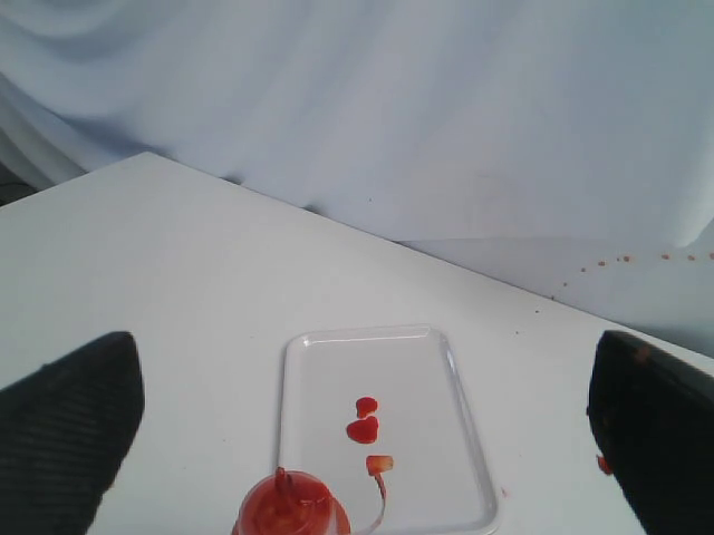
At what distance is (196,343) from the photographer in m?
0.664

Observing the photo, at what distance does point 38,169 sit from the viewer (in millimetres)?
1490

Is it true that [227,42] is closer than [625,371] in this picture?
No

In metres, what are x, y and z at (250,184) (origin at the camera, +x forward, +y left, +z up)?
(0.997, 0.192, 0.110)

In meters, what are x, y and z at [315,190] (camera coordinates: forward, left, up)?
(0.900, 0.068, 0.090)

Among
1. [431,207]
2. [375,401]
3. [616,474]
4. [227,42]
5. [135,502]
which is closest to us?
[616,474]

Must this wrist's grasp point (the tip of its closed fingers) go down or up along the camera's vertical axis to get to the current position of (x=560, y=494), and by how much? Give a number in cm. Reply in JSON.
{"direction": "down", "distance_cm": 19.0}

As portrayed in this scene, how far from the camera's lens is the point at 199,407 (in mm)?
584

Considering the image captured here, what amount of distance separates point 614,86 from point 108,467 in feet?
1.866

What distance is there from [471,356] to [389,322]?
0.109 metres

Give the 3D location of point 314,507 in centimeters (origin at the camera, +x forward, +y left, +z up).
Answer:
(30.1, 2.3, -14.3)

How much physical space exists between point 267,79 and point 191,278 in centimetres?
32.3

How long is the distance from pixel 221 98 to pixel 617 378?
90.7cm

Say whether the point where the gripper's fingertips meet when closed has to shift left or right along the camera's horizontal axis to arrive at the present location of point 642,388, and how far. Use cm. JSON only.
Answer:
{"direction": "right", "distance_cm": 5.1}

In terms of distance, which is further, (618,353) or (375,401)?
(375,401)

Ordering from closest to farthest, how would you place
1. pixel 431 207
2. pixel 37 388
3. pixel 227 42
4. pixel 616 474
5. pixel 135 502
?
pixel 37 388
pixel 616 474
pixel 135 502
pixel 431 207
pixel 227 42

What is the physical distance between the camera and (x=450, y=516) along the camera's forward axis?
47.9cm

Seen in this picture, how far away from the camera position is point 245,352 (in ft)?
2.134

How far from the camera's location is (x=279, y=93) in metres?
0.843

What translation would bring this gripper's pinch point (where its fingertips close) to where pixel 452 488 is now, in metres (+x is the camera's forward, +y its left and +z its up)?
(0.381, -0.085, -0.187)

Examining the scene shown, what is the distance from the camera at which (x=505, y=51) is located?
607 mm

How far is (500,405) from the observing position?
58.3cm

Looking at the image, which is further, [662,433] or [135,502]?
[135,502]

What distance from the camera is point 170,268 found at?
0.799m

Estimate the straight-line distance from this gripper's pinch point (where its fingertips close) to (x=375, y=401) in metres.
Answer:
0.485

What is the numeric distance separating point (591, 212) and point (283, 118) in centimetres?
47.7

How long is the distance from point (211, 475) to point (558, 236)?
0.472 meters
